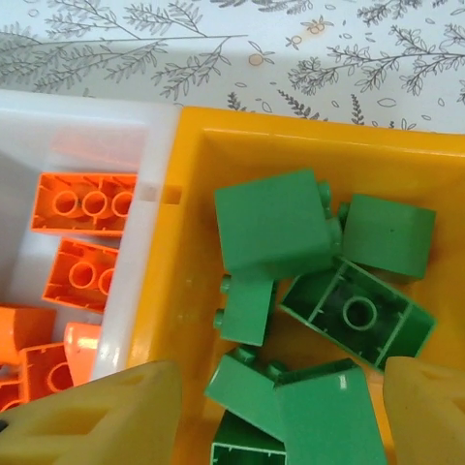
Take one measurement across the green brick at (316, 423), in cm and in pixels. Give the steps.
Real span ~ 3.0 cm
Edges: (283, 431), (373, 410)
Apparent span = sqrt((373 - 283)**2 + (431 - 410)**2) = 92 px
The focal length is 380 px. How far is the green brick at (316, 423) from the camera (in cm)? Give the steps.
Depth = focal length * real span / apparent span = 380 * 3.0 / 92 = 12.4 cm
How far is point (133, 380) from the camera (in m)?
0.080
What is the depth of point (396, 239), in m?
0.164
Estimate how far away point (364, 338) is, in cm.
15.2
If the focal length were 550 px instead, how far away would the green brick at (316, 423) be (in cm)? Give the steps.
Depth = focal length * real span / apparent span = 550 * 3.0 / 92 = 17.9 cm
